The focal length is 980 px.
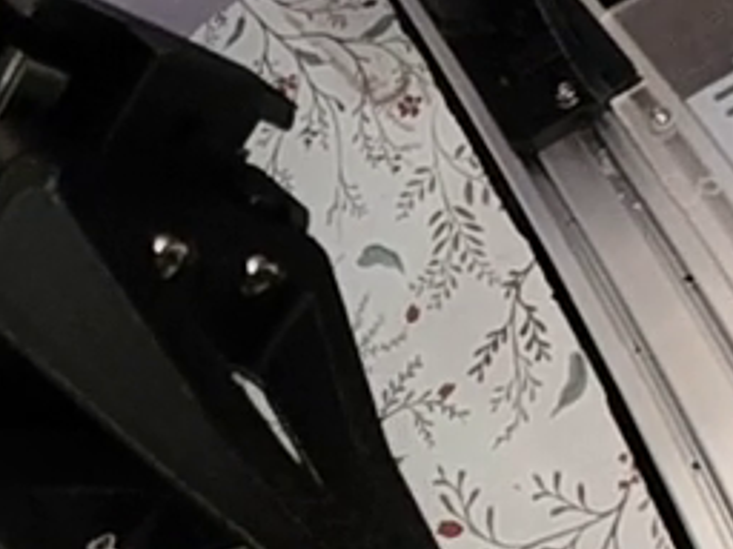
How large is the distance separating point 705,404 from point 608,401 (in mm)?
40

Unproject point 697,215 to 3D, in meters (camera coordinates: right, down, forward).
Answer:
(0.138, -0.025, 0.392)

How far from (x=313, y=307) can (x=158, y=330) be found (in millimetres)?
40

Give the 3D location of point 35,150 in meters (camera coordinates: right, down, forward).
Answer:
(-0.043, -0.017, 0.122)

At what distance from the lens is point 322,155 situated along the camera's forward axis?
51.7 cm

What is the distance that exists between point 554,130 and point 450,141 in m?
0.056

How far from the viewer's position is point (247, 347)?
0.495ft

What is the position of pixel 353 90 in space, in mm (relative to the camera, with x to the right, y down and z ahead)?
(-6, -101, 532)

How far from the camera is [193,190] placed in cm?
14.7

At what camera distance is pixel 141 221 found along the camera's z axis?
5.06 inches

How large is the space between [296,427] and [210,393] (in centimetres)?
3.2

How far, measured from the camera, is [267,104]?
0.536ft

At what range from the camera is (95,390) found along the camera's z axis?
11.5 centimetres

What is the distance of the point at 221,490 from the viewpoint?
111 mm

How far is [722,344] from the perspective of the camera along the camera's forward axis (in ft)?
1.193

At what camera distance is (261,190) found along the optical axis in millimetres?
163

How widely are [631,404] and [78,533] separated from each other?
27.9cm

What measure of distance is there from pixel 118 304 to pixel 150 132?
0.037 meters
